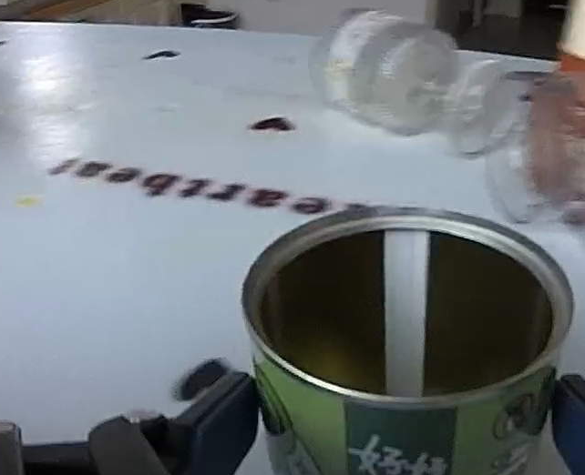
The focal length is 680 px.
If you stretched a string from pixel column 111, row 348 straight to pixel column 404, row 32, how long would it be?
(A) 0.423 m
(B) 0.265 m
(B) 0.265 m
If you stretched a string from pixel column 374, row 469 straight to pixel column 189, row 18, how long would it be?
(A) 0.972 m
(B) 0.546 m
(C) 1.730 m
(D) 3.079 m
(D) 3.079 m
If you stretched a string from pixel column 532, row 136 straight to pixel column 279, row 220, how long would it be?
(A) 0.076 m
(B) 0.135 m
(B) 0.135 m
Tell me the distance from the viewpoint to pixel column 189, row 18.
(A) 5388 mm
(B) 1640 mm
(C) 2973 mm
(C) 2973 mm
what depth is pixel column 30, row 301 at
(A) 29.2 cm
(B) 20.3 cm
(A) 29.2 cm
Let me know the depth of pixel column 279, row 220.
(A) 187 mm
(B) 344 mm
(B) 344 mm
